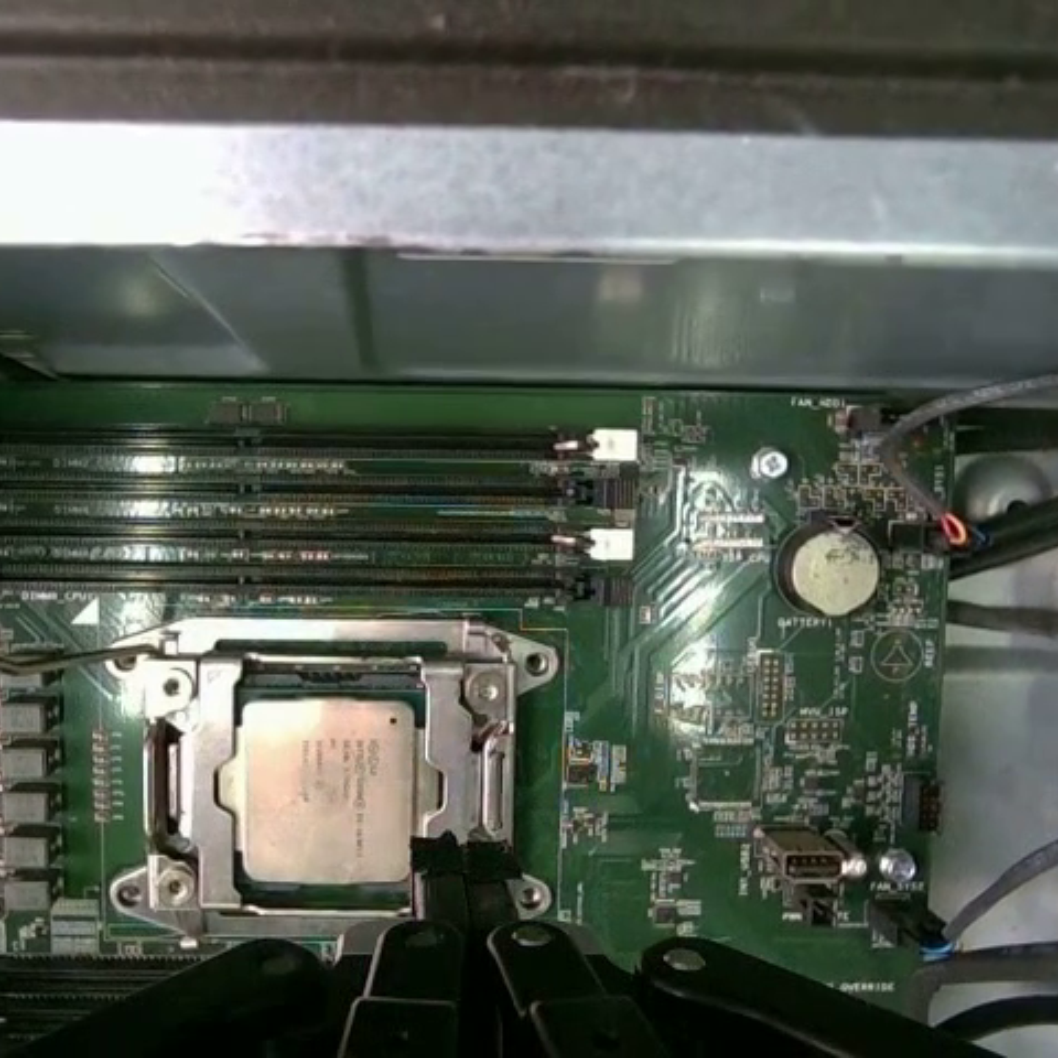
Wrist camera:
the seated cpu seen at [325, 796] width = 2 inches
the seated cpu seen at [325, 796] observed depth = 8 inches
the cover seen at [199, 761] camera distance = 8 inches
